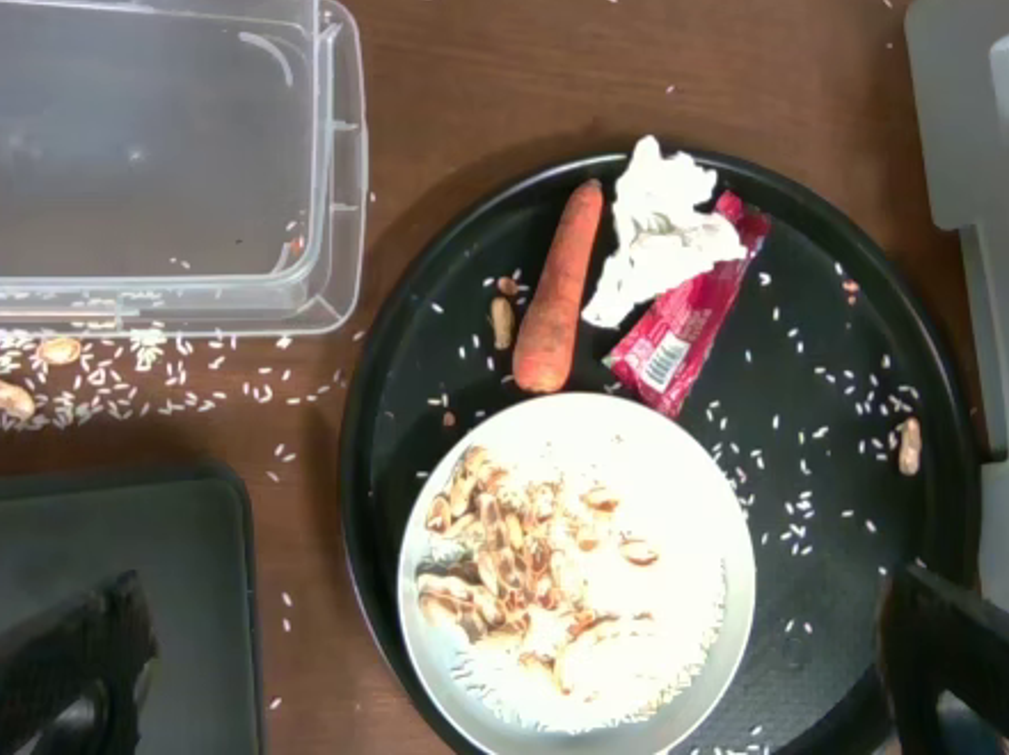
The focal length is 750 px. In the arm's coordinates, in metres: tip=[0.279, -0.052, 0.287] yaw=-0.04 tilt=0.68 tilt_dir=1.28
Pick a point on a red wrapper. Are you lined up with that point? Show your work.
Red wrapper: pixel (660, 355)
Spot straight below the gripper: (400, 521)
Offset right in the picture: about 0.138 m
Offset up in the picture: about 0.092 m
Picture right, in the arm's axes = (cos(yaw), sin(yaw)) = (cos(-0.04), sin(-0.04)) = (0.999, -0.040)
Picture up, in the arm's axes = (-sin(yaw), cos(yaw)) = (0.040, 0.999)
Move = offset right * picture right + offset up * picture up = 0.138 * (0.999, -0.040) + 0.092 * (0.040, 0.999) = (0.142, 0.086) m
Target = tip + move = (0.279, -0.052) + (0.142, 0.086) = (0.421, 0.034) m
Length of the move = sqrt(0.142^2 + 0.086^2) = 0.166 m
Lined up (within 0.02 m)? 0.166 >= 0.02, so no
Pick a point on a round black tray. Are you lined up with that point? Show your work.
Round black tray: pixel (801, 705)
Spot straight below the gripper: (400, 521)
Offset right in the picture: about 0.223 m
Offset up in the picture: about -0.098 m
Picture right, in the arm's axes = (cos(yaw), sin(yaw)) = (cos(-0.04), sin(-0.04)) = (0.999, -0.040)
Picture up, in the arm's axes = (-sin(yaw), cos(yaw)) = (0.040, 0.999)
Move = offset right * picture right + offset up * picture up = 0.223 * (0.999, -0.040) + (-0.098) * (0.040, 0.999) = (0.219, -0.107) m
Target = tip + move = (0.279, -0.052) + (0.219, -0.107) = (0.498, -0.159) m
Length of the move = sqrt(0.219^2 + (-0.107)^2) = 0.244 m
Lined up (within 0.02 m)? 0.244 >= 0.02, so no
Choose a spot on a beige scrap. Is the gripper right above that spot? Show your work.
Beige scrap: pixel (3, 396)
Spot straight below the gripper: (400, 521)
Offset right in the picture: about -0.191 m
Offset up in the picture: about 0.056 m
Picture right, in the arm's axes = (cos(yaw), sin(yaw)) = (cos(-0.04), sin(-0.04)) = (0.999, -0.040)
Picture up, in the arm's axes = (-sin(yaw), cos(yaw)) = (0.040, 0.999)
Move = offset right * picture right + offset up * picture up = -0.191 * (0.999, -0.040) + 0.056 * (0.040, 0.999) = (-0.189, 0.064) m
Target = tip + move = (0.279, -0.052) + (-0.189, 0.064) = (0.090, 0.012) m
Length of the move = sqrt((-0.189)^2 + 0.064^2) = 0.200 m
Lined up (within 0.02 m)? 0.200 >= 0.02, so no
